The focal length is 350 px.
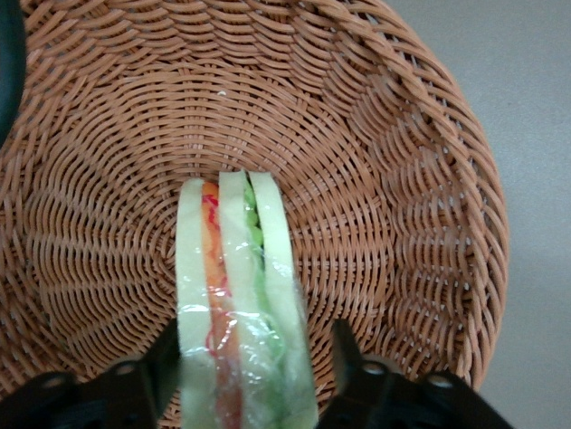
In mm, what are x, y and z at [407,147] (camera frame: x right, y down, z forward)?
(56, -31, 162)

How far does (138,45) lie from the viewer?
17.8 centimetres

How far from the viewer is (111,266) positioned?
20.3cm

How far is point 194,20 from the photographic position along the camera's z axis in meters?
0.17

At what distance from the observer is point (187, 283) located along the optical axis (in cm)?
14.4

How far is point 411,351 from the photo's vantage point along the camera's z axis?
178mm

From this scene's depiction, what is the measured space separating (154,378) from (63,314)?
0.429 feet

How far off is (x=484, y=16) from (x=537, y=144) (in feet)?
0.24

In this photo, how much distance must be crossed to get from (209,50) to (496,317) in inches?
7.30

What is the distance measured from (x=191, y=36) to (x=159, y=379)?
0.15 metres

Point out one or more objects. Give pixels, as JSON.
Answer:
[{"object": "clear-wrapped sandwich", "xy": [240, 307]}]

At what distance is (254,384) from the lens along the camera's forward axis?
0.422 ft

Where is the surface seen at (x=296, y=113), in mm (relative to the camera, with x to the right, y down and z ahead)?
(6, -54, 187)

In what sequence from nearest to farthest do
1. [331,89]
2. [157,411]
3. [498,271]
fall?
[157,411], [498,271], [331,89]

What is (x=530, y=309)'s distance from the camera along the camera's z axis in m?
0.20

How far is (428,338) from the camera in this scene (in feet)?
0.56

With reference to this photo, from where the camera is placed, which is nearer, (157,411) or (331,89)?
(157,411)

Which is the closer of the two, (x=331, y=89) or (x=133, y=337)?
(x=331, y=89)
